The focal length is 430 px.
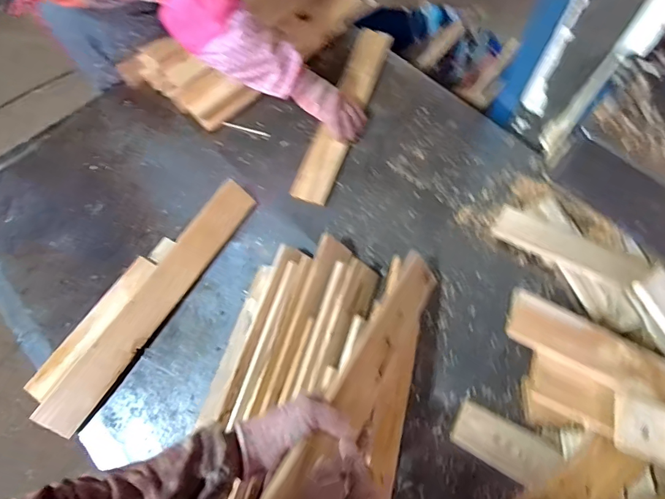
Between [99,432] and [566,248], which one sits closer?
[99,432]

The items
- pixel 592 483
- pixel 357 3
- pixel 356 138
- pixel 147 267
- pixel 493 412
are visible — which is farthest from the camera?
pixel 357 3

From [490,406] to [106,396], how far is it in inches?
25.11

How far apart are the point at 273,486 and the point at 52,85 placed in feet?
6.891

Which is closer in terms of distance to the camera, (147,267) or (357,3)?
(147,267)

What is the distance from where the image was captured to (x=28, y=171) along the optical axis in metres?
0.916

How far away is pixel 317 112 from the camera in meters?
0.874

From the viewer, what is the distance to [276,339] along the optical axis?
711 mm

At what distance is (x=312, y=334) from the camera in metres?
0.712

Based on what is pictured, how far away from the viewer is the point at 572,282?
0.782 m

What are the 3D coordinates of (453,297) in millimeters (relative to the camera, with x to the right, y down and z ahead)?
(221, 88, 785)

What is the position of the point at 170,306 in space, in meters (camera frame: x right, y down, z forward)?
(-0.292, 0.103, 0.769)

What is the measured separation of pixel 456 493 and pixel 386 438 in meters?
0.145

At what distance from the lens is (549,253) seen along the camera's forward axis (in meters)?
0.806

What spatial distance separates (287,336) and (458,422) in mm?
308

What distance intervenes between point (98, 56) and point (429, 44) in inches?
37.25

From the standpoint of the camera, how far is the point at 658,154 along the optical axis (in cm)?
59.9

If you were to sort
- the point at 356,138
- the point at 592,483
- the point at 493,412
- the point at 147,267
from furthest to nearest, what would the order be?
the point at 356,138
the point at 147,267
the point at 493,412
the point at 592,483

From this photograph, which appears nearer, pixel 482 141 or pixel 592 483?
pixel 592 483

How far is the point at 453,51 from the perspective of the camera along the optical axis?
134.6cm

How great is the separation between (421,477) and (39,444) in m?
1.275

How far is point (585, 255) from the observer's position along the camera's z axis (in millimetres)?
789

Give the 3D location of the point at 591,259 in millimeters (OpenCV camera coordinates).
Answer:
(472, 17, 786)
